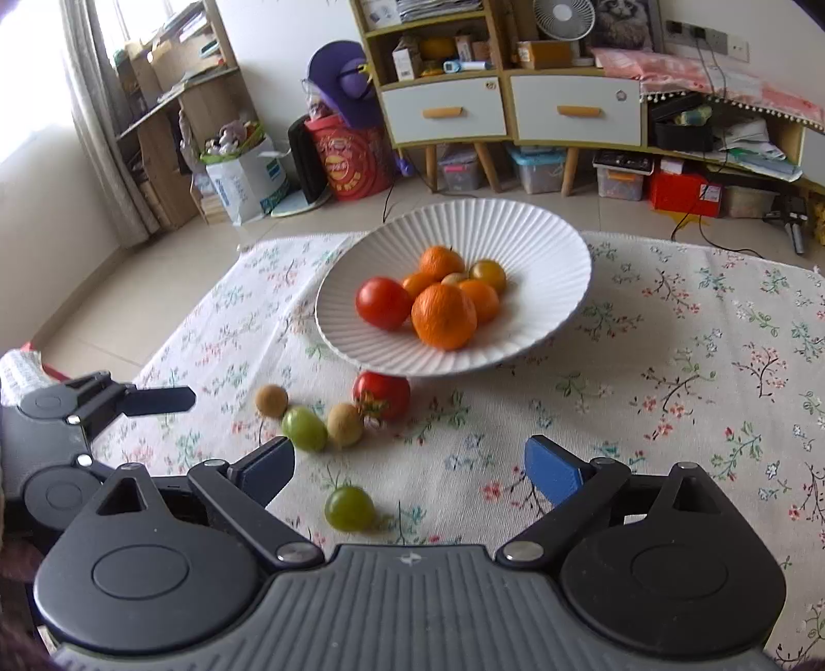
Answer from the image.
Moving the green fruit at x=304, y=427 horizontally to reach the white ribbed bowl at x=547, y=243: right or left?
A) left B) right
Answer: B)
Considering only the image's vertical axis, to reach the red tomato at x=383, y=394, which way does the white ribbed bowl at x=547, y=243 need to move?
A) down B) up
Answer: A)
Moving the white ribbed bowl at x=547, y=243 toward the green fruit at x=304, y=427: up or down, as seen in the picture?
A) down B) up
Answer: A)
